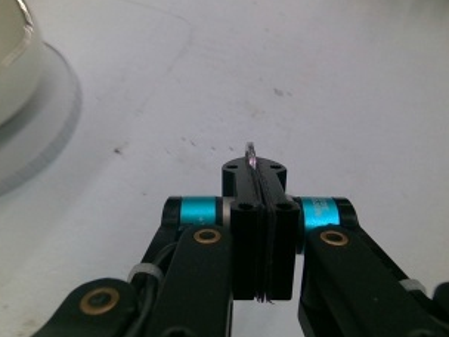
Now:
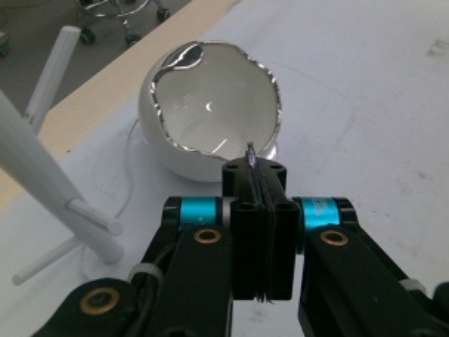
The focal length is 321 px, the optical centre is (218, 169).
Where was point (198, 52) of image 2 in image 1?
out of view
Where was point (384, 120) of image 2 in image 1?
[231, 37]
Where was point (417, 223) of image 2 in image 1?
[271, 152]
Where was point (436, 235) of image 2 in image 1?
[296, 162]
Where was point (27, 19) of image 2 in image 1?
out of view
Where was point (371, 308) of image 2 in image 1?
on the gripper
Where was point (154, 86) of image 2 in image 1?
out of view
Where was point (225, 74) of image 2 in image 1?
out of view
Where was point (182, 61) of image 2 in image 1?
out of view
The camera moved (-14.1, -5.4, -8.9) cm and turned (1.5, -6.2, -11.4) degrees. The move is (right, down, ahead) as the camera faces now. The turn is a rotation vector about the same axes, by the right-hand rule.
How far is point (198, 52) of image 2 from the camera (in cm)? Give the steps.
Match in image 1: out of view, so can't triangulate
Depth by eye: about 27.6 cm
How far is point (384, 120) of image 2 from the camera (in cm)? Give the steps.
Match in image 1: (231, 37)
Lens distortion: small
With the camera's turn undone = (231, 37) rotated by (-1.5, 6.2, 11.4) degrees = (291, 53)
Parallax in x = 291 - 384 = -93 px
Pixels from centre = 291 - 218 = 73 px
Depth = (focal length * move right - pixels from centre * move ahead) / parallax = (321 * (-14.1) - 73 * (-8.9)) / (-93) = (-4526.1 - (-649.7)) / (-93) = -3876.4 / (-93) = 41.7 cm
